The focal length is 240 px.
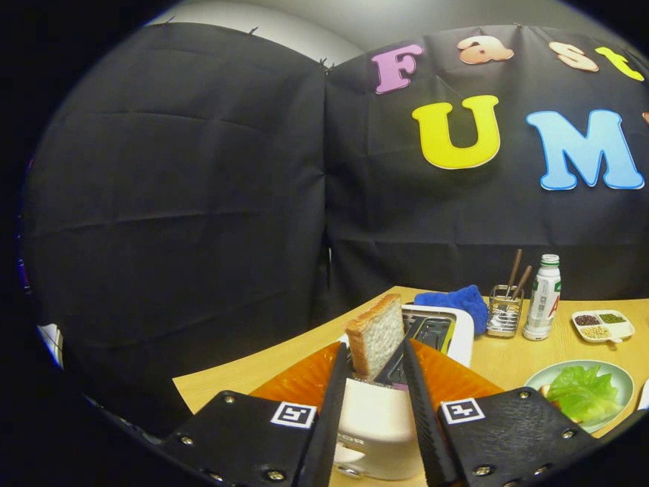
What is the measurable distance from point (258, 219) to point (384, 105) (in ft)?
2.455

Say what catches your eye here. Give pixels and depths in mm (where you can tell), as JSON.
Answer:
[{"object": "leafy greens", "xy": [583, 392]}, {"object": "pale green plate", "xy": [624, 386]}, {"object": "wire holder", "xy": [505, 313]}, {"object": "white tray", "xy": [461, 334], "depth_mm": 191}, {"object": "blue cloth", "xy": [461, 302], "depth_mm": 484}, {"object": "white toaster", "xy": [378, 429]}]

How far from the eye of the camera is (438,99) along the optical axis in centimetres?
68.4

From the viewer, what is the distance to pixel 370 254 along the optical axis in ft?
3.271

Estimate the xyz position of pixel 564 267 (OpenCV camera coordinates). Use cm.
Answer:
(67.3, 8.0, 43.3)

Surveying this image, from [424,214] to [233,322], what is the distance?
2.761 feet

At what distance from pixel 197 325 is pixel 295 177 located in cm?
77.5

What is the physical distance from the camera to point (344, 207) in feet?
3.531

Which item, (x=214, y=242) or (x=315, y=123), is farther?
(x=315, y=123)

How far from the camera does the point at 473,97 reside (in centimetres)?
57.8

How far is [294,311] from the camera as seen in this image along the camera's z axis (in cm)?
105.7

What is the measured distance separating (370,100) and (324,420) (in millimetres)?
1188

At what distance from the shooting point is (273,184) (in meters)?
0.947

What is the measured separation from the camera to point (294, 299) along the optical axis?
1.056 m

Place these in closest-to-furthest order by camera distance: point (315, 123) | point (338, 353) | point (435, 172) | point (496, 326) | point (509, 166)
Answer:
1. point (338, 353)
2. point (496, 326)
3. point (509, 166)
4. point (435, 172)
5. point (315, 123)

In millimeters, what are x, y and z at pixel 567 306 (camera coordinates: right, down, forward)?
(660, 208, 397)

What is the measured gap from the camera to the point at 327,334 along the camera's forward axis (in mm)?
533

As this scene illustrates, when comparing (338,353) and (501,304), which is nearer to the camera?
(338,353)
